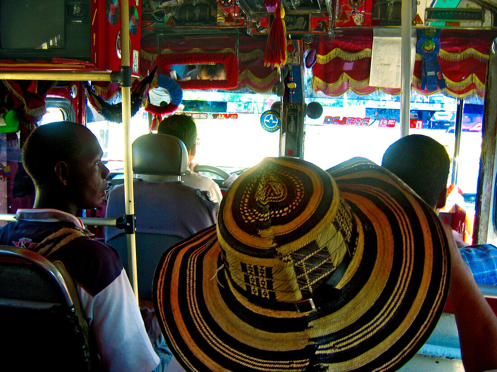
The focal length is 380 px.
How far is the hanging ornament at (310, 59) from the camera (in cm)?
419.3
